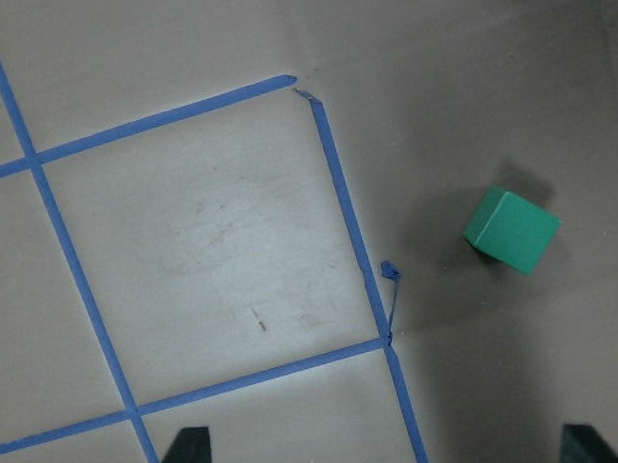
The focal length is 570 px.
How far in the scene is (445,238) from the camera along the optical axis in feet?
1.571

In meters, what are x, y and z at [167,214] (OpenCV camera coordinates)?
(-0.119, -0.015, 0.492)

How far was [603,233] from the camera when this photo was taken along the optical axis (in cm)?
46.9

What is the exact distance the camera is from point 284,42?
0.459 metres

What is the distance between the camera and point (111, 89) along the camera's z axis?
475mm

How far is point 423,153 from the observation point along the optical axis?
46.7 centimetres

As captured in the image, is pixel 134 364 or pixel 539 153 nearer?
pixel 539 153

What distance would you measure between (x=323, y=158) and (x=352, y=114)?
0.044 metres

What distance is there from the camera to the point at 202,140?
0.478 metres

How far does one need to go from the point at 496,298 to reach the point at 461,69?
0.194m

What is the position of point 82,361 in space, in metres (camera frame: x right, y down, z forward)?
(-0.200, 0.115, 0.521)

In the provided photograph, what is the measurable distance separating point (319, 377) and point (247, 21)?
0.306 metres

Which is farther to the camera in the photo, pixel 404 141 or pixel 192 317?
pixel 192 317

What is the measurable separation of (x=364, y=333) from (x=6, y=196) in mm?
324

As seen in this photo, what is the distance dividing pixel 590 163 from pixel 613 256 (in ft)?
0.271

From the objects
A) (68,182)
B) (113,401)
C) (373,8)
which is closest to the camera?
(373,8)

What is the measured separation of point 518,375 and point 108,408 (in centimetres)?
36.8

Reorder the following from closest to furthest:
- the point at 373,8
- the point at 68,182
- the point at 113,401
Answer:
the point at 373,8, the point at 68,182, the point at 113,401

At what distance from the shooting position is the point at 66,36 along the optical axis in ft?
1.542

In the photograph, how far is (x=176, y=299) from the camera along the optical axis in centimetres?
50.5

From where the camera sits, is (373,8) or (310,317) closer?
(373,8)

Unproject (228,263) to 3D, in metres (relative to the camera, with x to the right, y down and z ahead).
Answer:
(-0.069, 0.028, 0.496)

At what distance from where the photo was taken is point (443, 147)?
1.526 ft
